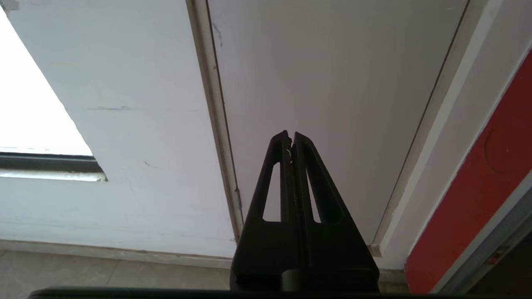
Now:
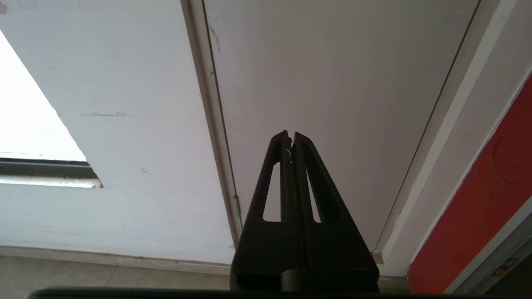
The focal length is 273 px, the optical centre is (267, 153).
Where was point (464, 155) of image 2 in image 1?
[458, 147]
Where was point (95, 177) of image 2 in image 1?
[100, 170]
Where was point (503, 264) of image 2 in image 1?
[495, 252]
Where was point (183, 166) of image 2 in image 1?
[186, 160]
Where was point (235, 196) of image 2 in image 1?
[236, 189]
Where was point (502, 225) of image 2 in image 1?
[493, 213]
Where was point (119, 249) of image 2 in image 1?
[121, 243]
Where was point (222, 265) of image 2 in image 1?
[223, 259]
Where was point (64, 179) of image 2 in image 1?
[69, 173]
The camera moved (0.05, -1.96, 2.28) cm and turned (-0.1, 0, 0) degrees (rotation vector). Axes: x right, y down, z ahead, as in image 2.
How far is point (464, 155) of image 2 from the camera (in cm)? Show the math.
Match in image 1: (458, 147)
Lens distortion: small
With the camera's turn undone = (458, 147) rotated by (0.1, 0, 0) degrees = (458, 147)
Shift in y = 147 - 155 = -8 px, too small to triangulate
Estimated depth: about 64.9 cm
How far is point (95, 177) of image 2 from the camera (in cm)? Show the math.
Match in image 1: (100, 170)
Lens distortion: small
With the camera's turn undone = (100, 170) rotated by (0.1, 0, 0) degrees = (100, 170)
Shift in y = 170 - 177 = -7 px, too small to triangulate
Estimated depth: about 89.9 cm
